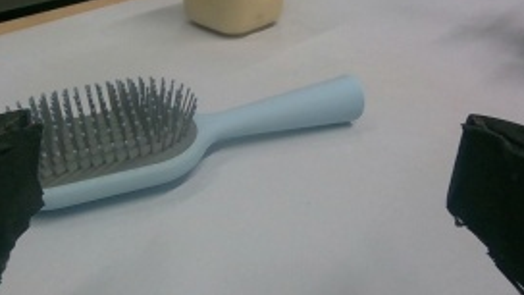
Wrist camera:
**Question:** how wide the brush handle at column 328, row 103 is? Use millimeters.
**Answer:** 23 mm

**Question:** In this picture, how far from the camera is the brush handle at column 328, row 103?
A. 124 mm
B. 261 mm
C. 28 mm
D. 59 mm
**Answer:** B

